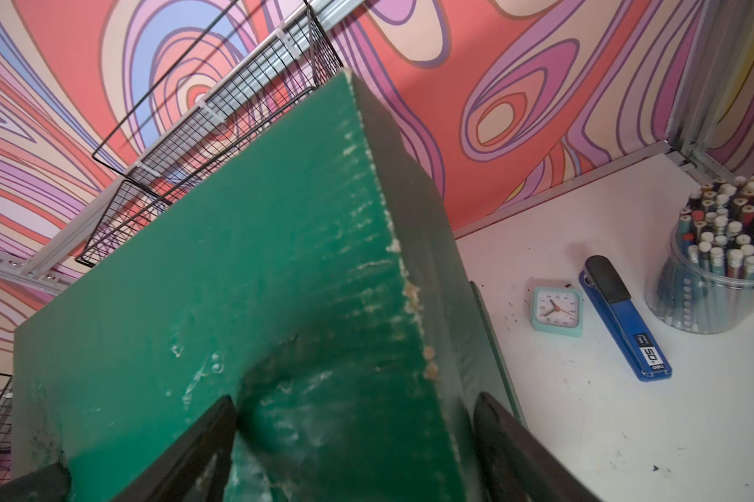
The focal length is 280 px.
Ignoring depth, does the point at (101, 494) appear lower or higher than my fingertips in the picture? Lower
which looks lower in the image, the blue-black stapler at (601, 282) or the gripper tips The gripper tips
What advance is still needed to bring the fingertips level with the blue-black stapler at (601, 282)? Approx. 26.5 centimetres
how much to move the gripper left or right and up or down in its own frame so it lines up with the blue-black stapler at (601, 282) 33.0 centimetres right, 12.1 centimetres down
